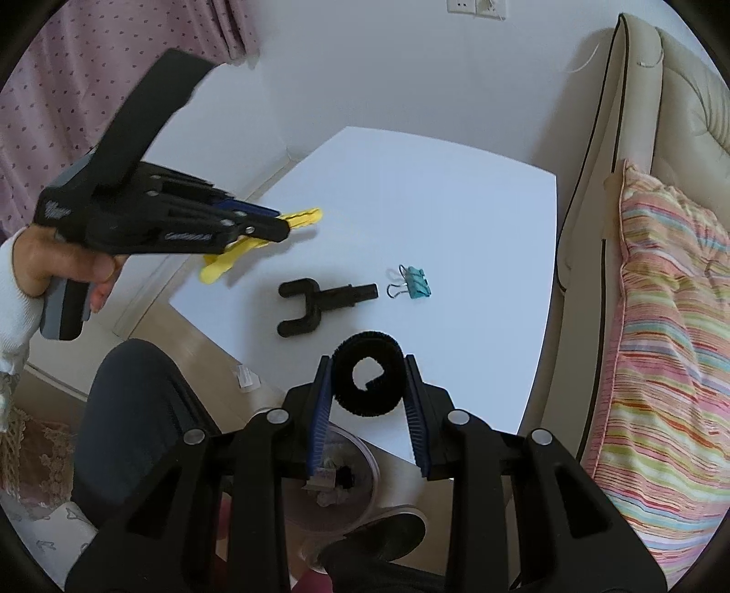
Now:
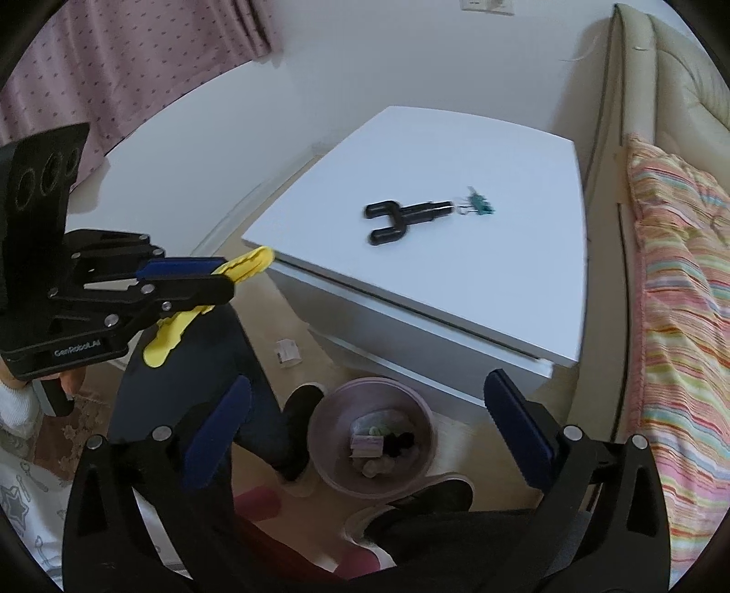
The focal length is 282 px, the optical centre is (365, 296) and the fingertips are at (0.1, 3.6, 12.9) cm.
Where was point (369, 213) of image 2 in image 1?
[283, 294]
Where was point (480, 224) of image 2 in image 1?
[412, 310]
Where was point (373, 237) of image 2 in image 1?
[280, 329]
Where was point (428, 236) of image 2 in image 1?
[345, 326]
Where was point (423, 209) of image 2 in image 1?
[340, 293]
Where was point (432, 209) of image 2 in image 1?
[351, 294]
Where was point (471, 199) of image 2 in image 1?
[405, 274]
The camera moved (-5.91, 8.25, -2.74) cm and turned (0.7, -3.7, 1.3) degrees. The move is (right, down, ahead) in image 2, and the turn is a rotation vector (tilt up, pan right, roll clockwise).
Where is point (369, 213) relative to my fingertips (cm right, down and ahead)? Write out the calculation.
Match in image 1: (283, 294)
Lens distortion: small
Without the rotation = (283, 294) rotated by (-0.7, 3.7, -1.3) degrees = (302, 299)
Disparity in y = 299 - 213 = 86 px
Pixels from centre = 299 - 296 = 3 px
Depth = (focal length · move down - pixels from centre · move ahead) / disparity = (282 · 8.25 - 3 · (-2.74)) / 86 = (2326.5 - (-8.22)) / 86 = 2334.72 / 86 = 27.1 cm
Right of the camera ≈ 0.4 cm
Down from the camera ≈ -8.2 cm
From the fingertips = (right, down, depth) - fingertips = (0.4, -8.2, 27.1) - (0.1, 3.6, 12.9) = (0.3, -11.8, 14.2) cm
If I closed now, would that point be between the fingertips? no
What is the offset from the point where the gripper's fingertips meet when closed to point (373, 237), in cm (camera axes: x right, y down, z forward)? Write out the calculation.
Match in image 1: (280, 329)
Lens distortion: small
Without the rotation = (280, 329) rotated by (-0.7, 3.7, -1.3) degrees = (300, 334)
Disparity in y = 334 - 237 = 97 px
Pixels from centre = 334 - 296 = 38 px
Depth = (focal length · move down - pixels from centre · move ahead) / disparity = (282 · 8.25 - 38 · (-2.74)) / 97 = (2326.5 - (-104.12)) / 97 = 2430.62 / 97 = 25.1 cm
Right of the camera = (x - centre x) · depth / focal length = (373 - 365) · 25.1 / 282 = 0.7 cm
Down from the camera = (y - centre y) · depth / focal length = (237 - 296) · 25.1 / 282 = -5.3 cm
From the fingertips = (right, down, depth) - fingertips = (0.7, -5.3, 25.1) - (0.1, 3.6, 12.9) = (0.6, -8.9, 12.2) cm
If I closed now, would that point be between the fingertips? no
